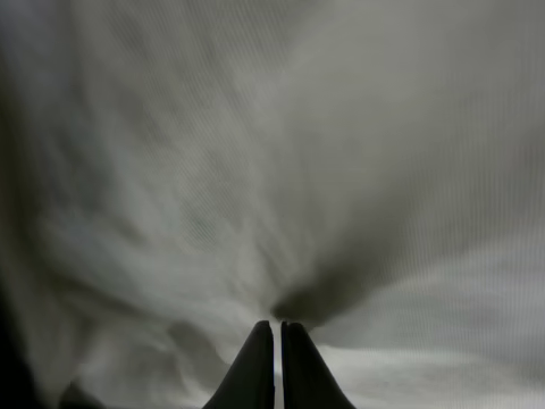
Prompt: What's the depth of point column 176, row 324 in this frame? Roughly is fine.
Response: I'd estimate 4 in.

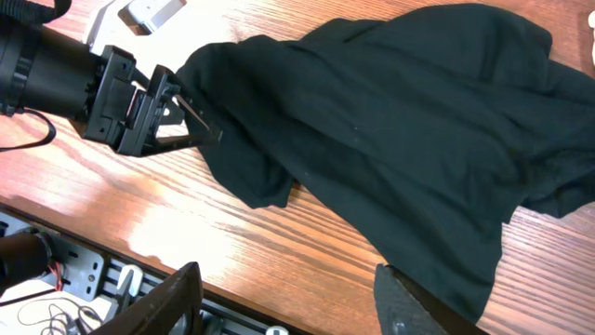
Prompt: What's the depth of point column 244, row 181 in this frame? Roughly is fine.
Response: I'd estimate 14 in.

